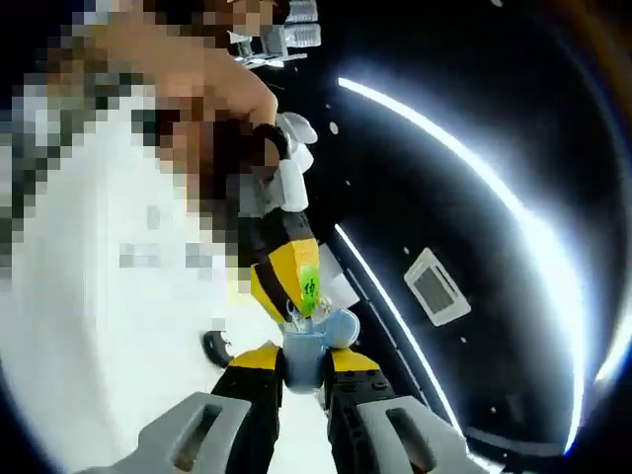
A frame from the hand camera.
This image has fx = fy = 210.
farther from lens, the spot at pixel (184, 350) or the spot at pixel (416, 275) = spot at pixel (416, 275)
the spot at pixel (400, 311) vs the spot at pixel (457, 184) farther = spot at pixel (400, 311)
more distant: the spot at pixel (130, 239) or the spot at pixel (361, 87) = spot at pixel (361, 87)
the spot at pixel (434, 302) z distance from camera (m) = 2.37
line length the spot at pixel (434, 302) to the spot at pixel (400, 311) (m) = 1.37
